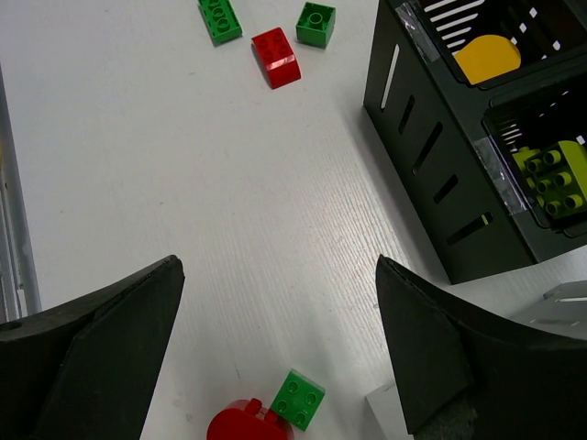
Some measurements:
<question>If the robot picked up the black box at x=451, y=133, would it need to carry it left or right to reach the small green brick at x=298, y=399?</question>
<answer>Left</answer>
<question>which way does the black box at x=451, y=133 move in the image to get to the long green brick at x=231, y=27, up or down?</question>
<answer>Up</answer>
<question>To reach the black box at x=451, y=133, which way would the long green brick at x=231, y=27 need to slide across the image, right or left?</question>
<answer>Right</answer>
